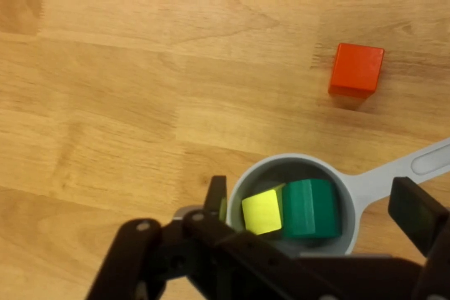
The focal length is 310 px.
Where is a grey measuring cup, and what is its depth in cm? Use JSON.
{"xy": [363, 188], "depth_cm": 19.3}
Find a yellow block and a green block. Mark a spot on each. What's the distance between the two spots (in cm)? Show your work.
Yellow block: pixel (263, 204), depth ~ 22.5 cm
Green block: pixel (311, 217), depth ~ 20.6 cm
Offset across the image ~ 3.2 cm
Depth offset = 22.5 - 20.6 = 1.9 cm
Total distance = sqrt(offset across the image**2 + depth offset**2) = sqrt(3.2**2 + 1.9**2) = 3.7 cm
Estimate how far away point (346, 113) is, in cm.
25.2
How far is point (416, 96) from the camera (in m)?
0.24
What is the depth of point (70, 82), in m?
0.30
